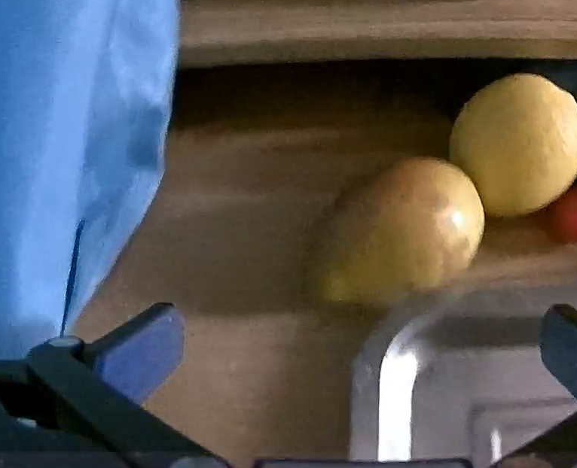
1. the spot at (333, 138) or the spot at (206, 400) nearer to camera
The spot at (206, 400)
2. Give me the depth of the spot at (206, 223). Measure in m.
0.259 m
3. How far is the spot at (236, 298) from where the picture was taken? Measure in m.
0.237 m
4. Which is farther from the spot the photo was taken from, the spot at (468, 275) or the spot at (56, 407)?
The spot at (468, 275)
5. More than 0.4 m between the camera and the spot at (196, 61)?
No
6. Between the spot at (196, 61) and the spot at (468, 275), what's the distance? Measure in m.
0.150 m
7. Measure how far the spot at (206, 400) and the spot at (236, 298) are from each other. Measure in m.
0.046 m
